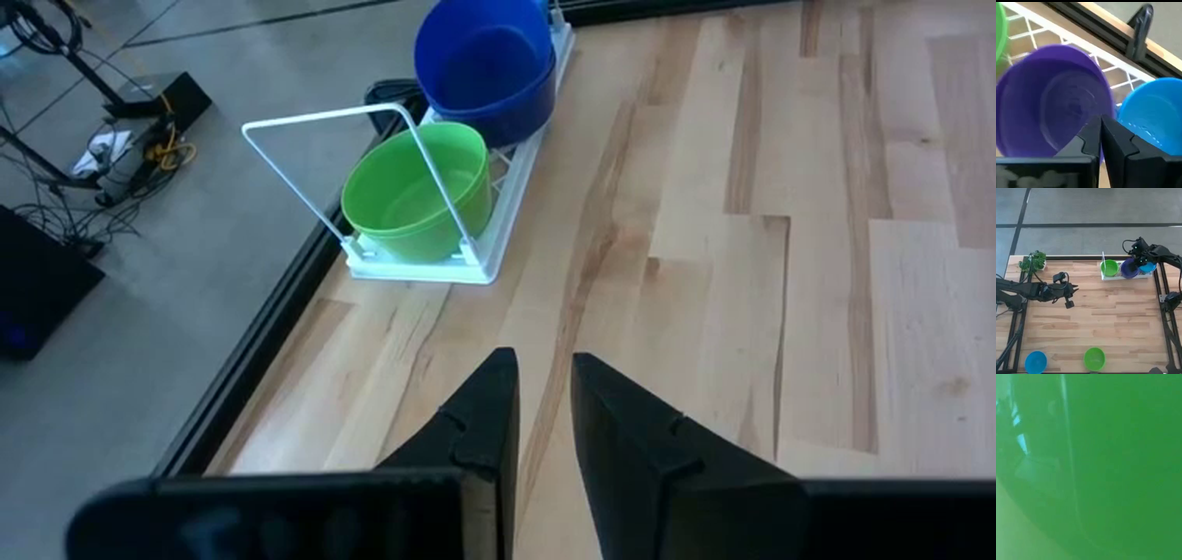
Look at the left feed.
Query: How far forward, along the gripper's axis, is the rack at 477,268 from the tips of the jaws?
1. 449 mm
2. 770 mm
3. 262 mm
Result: 3
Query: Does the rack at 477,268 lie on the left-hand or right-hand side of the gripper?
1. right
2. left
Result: 2
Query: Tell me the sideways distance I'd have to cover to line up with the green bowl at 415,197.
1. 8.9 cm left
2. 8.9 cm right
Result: 1
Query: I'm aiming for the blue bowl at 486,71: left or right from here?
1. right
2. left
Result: 2
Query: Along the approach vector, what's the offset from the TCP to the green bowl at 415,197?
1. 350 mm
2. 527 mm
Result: 1
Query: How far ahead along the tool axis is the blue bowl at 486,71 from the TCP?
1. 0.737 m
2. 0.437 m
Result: 2
